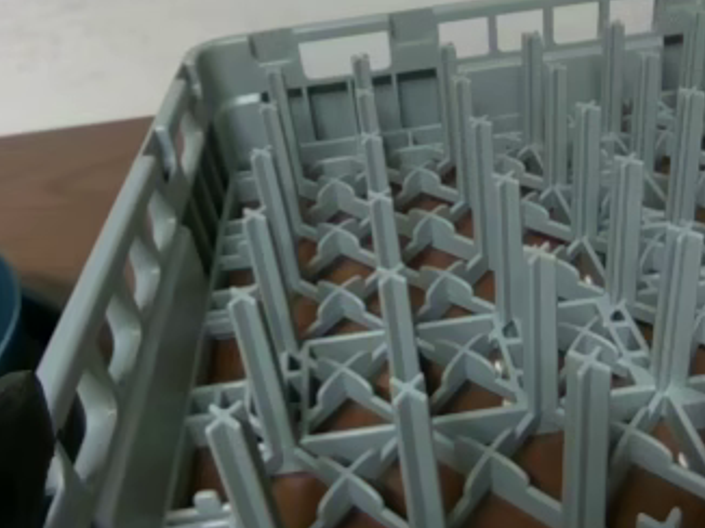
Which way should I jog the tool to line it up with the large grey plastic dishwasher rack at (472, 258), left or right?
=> right
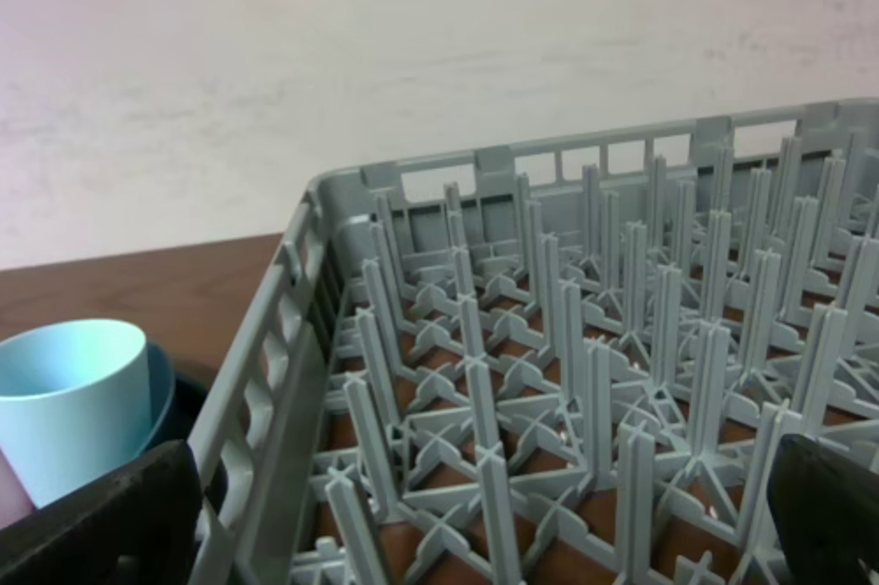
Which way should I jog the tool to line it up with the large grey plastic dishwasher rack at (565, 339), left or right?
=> right
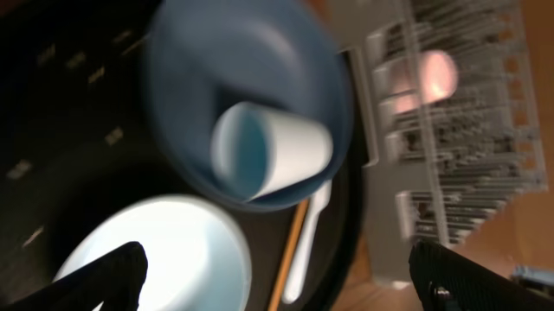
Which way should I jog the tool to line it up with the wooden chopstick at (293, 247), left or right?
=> right
